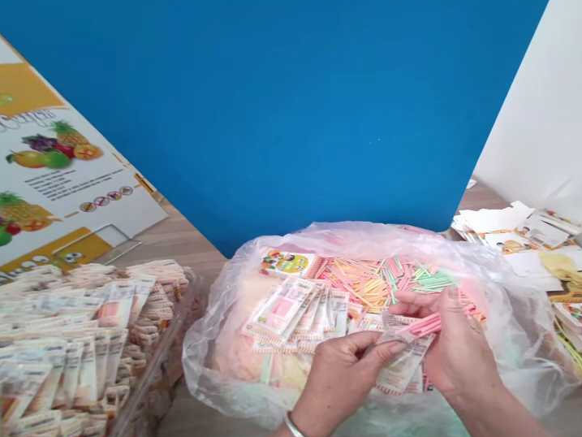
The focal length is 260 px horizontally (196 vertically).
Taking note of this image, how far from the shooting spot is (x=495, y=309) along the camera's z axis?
1.052 feet

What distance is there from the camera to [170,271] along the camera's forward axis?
0.52 meters

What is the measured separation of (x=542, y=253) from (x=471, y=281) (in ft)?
1.04

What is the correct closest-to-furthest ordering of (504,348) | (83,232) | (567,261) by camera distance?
1. (504,348)
2. (567,261)
3. (83,232)

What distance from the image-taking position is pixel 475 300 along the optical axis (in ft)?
1.14

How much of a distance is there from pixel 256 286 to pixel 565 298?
0.56 metres

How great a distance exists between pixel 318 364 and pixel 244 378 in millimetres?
166

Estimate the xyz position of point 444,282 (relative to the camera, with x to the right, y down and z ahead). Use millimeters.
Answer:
(255, 141, 375)

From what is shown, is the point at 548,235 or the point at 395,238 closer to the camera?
the point at 395,238

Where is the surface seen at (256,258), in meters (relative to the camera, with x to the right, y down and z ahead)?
(-0.052, 0.088, 0.453)

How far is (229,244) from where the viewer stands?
2.112ft

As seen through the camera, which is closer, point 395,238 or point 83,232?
point 395,238

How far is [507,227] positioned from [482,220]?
6.7 cm

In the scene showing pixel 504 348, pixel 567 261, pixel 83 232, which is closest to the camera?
pixel 504 348

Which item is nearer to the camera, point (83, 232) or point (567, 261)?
point (567, 261)

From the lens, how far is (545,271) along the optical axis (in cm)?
44.0

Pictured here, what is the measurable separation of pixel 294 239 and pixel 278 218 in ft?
0.47

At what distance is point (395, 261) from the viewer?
42.9 centimetres

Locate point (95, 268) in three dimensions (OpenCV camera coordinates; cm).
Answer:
(-33.3, 12.3, 56.0)

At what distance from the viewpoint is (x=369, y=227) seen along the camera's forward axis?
42.0 centimetres

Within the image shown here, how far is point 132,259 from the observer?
845 mm

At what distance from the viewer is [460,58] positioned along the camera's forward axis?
349 millimetres

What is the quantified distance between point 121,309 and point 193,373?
0.594ft
